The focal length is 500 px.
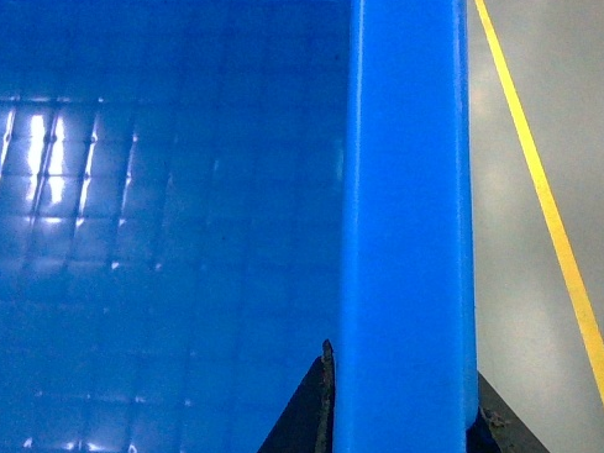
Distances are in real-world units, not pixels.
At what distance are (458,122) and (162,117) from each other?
21.1 centimetres

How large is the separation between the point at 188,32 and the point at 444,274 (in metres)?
0.237

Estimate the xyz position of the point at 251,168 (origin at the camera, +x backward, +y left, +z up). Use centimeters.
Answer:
(-24.4, 2.4, 2.8)

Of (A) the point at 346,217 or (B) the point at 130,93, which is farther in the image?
(B) the point at 130,93

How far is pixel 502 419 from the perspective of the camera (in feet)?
0.236

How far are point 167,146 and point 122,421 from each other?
0.130 m

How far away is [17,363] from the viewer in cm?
23.1

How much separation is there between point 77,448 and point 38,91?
0.178 m

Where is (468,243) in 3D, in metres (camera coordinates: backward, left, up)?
(-0.066, -0.023, -0.002)

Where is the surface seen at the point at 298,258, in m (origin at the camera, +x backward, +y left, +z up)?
(-0.228, 0.001, -0.015)

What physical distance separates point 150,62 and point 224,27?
42mm

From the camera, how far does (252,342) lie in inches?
8.67

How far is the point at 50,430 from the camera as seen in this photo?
220mm

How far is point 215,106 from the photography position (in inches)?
10.02

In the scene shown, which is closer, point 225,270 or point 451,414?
point 451,414

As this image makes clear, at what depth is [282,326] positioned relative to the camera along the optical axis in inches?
8.69

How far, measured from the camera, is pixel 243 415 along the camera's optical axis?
0.211 metres

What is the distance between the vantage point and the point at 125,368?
223mm

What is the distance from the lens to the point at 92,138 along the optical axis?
0.846 ft

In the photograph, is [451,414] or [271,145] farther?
[271,145]

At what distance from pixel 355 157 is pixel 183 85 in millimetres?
208
